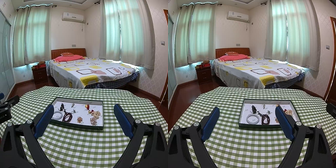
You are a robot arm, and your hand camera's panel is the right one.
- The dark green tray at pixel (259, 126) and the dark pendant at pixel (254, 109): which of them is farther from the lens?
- The dark pendant
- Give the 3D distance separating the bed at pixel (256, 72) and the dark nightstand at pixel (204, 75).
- 169.7 centimetres
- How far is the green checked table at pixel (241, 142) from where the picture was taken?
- 27.2 centimetres
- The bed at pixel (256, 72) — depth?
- 98.2 centimetres
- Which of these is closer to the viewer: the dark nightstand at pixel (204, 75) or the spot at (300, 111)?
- The spot at (300, 111)
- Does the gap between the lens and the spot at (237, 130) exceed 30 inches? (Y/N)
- N
